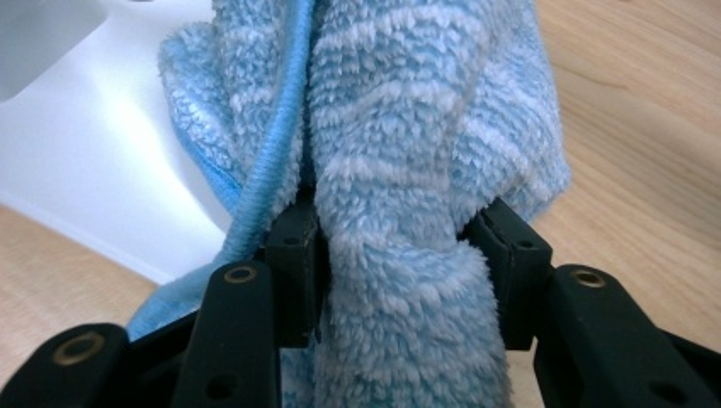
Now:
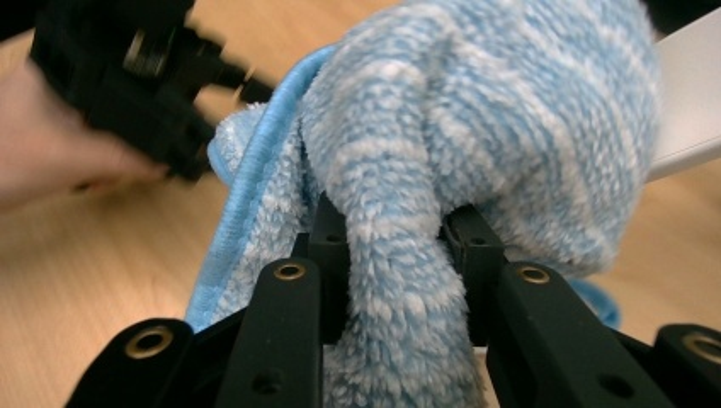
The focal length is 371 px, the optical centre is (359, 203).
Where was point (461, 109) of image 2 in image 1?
moved
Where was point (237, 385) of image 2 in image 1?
on the gripper
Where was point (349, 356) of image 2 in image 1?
moved
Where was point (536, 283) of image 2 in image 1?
on the gripper
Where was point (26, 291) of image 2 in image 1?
out of view
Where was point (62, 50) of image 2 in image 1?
out of view
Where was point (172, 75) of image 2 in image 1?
out of view
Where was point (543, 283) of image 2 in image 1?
on the gripper
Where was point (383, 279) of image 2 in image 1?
moved
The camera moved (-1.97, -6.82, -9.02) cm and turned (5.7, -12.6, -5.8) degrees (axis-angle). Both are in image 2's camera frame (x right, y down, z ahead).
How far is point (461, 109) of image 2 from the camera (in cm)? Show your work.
Match in image 1: it moved, so can't triangulate
Estimated depth ≈ 8.0 cm
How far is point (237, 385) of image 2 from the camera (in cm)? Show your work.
Match in image 1: it moves with the camera, so can't triangulate
Estimated depth ≈ 4.6 cm
